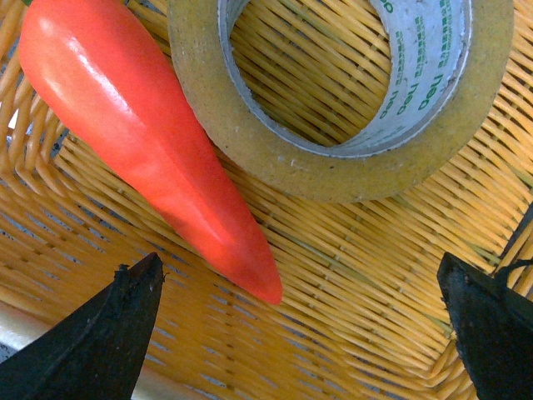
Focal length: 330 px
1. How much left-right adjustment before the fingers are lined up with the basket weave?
3.8 cm right, roughly.
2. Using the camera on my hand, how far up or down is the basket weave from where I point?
Around 7.3 cm down, I think.
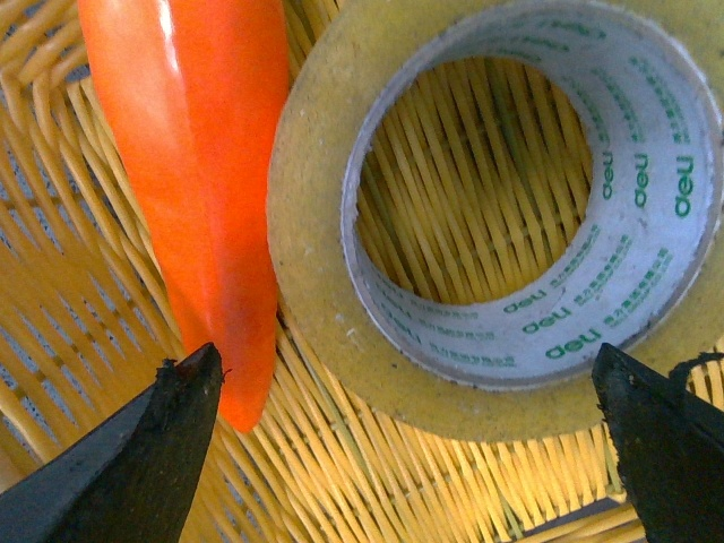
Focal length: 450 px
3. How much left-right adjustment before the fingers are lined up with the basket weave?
2.2 cm left, roughly.
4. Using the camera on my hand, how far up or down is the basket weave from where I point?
Around 7.9 cm down, I think.
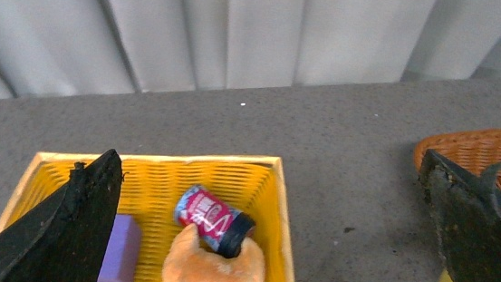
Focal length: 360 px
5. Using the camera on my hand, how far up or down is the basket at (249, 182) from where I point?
Around 21.8 cm down, I think.
